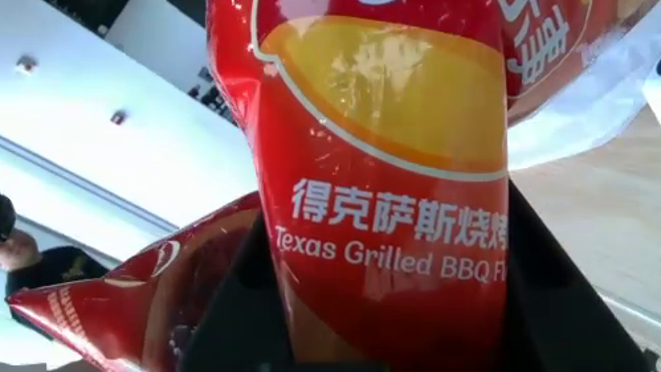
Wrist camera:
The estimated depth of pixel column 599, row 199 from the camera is 34.1 cm.
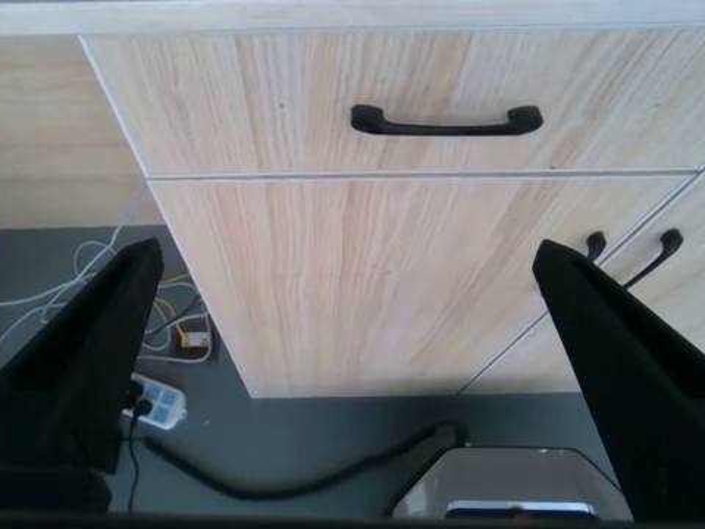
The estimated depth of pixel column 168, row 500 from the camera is 91.5 cm.
